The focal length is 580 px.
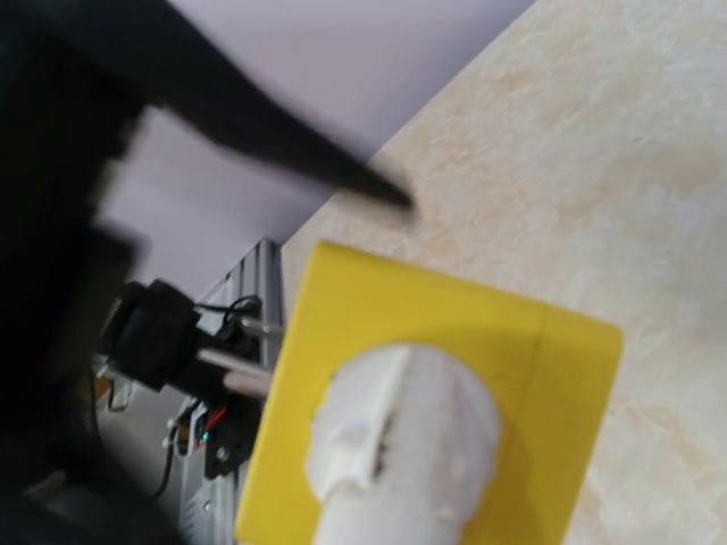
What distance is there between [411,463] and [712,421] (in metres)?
0.211

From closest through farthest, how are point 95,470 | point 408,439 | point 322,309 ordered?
point 408,439, point 322,309, point 95,470

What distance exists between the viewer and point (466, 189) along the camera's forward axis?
18.14 inches

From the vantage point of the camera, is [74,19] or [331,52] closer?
[74,19]

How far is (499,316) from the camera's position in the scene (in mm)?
100

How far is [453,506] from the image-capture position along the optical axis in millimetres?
78

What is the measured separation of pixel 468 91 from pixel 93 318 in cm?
47.6

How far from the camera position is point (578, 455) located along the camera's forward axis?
3.84 inches

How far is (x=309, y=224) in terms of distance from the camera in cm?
65.0

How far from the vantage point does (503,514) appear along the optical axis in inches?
3.82

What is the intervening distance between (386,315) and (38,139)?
80mm

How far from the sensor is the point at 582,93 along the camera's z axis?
0.414 m

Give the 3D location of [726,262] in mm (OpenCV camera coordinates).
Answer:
(183, -5, 259)

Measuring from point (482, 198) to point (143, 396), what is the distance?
1.735ft

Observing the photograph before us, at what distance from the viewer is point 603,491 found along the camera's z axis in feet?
0.809

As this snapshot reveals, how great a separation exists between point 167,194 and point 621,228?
20.60 inches

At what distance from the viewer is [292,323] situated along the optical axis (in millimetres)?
101

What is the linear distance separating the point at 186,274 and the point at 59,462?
2.071 ft

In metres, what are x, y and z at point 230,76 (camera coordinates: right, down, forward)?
(-0.024, -0.037, 0.104)

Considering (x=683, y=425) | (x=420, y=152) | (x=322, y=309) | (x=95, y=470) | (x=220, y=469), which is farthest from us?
(x=420, y=152)

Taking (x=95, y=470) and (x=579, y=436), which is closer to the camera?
(x=579, y=436)

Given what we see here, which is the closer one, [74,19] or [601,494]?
[74,19]

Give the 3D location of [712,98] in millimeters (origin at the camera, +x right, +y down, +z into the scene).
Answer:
(219, -108, 316)
